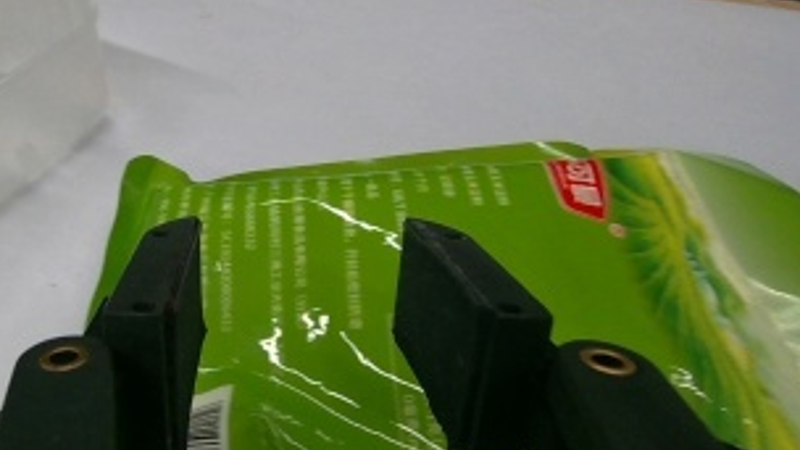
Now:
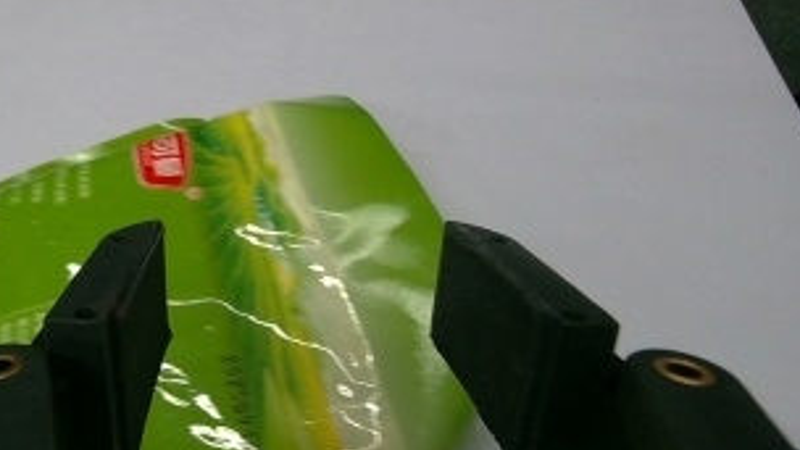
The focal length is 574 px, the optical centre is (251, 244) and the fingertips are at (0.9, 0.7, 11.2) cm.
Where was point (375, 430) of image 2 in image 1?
out of view
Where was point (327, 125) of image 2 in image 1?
[751, 193]
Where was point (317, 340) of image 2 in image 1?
[798, 432]
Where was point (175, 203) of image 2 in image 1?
[598, 236]
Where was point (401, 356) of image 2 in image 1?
out of view
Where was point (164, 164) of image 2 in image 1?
[582, 191]
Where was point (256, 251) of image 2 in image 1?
[696, 311]
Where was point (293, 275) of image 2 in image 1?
[744, 350]
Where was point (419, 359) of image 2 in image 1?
out of view
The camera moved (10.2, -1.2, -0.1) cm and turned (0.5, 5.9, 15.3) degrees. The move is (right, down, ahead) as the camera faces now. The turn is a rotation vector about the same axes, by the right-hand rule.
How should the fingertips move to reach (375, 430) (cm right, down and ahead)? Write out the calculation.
Same point in image 1: out of view, so can't triangulate
Depth by eye: about 13.9 cm
Right of the camera = (x - centre x) * depth / focal length = (375 - 251) * 13.9 / 574 = 3.0 cm
Down from the camera = (y - centre y) * depth / focal length = (430 - 244) * 13.9 / 574 = 4.5 cm
From the fingertips = (right, down, depth) - fingertips = (3.0, 4.5, 13.9) - (0.9, 0.7, 11.2) = (2.1, 3.8, 2.7) cm
Would closing now pinch that exact spot? no
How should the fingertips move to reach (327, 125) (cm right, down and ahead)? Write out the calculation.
Same point in image 1: (751, 193)
Lens distortion: small
With the camera's turn undone = (751, 193) rotated by (-0.5, -5.9, -15.3) degrees = (628, 89)
Shift in x = 628 - 327 = 301 px
Pixels from centre = 628 - 251 = 377 px
Depth = (focal length * move right - pixels from centre * move ahead) / shift = (574 * 10.2 - 377 * (-0.1)) / 301 = (5854.8 - (-37.7)) / 301 = 5892.5 / 301 = 19.6 cm
Right of the camera = (x - centre x) * depth / focal length = (327 - 251) * 19.6 / 574 = 2.6 cm
Down from the camera = (y - centre y) * depth / focal length = (125 - 244) * 19.6 / 574 = -4.1 cm
From the fingertips = (right, down, depth) - fingertips = (2.6, -4.1, 19.6) - (0.9, 0.7, 11.2) = (1.7, -4.8, 8.4) cm
Would closing now pinch that exact spot? no
